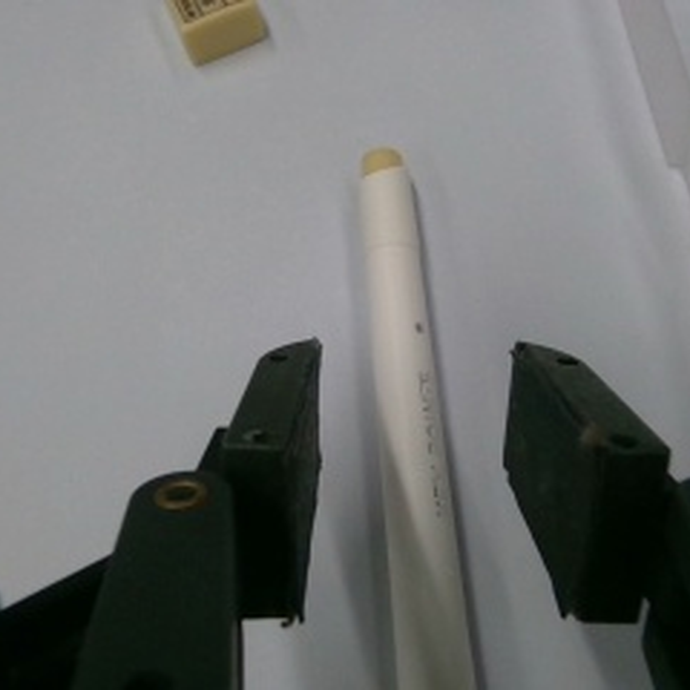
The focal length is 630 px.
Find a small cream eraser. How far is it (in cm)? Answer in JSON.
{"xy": [228, 30], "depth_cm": 17.6}
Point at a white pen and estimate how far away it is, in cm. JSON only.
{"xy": [424, 619], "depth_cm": 10.7}
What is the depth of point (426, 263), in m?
0.147
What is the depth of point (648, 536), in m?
0.070
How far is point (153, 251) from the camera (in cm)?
15.7
